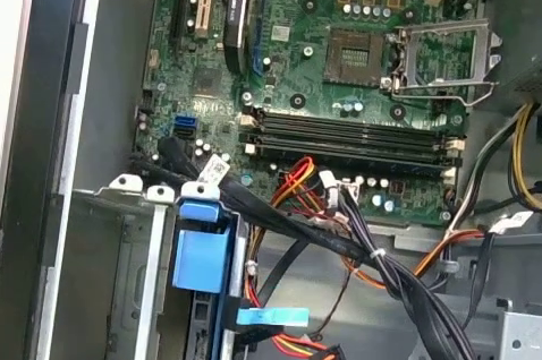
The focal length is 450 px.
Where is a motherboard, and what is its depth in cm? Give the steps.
Position in the image: (346, 65)
Edges: (149, 49), (477, 100)
Span in pixels = sqrt((477 - 149)^2 + (100 - 49)^2) = 332 px
Real span ≈ 24.5 cm
Depth = focal length * real span / span in pixels = 450 * 24.5 / 332 = 33.2 cm
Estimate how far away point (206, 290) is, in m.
0.201
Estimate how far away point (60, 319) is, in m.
0.246
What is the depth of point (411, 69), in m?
0.329
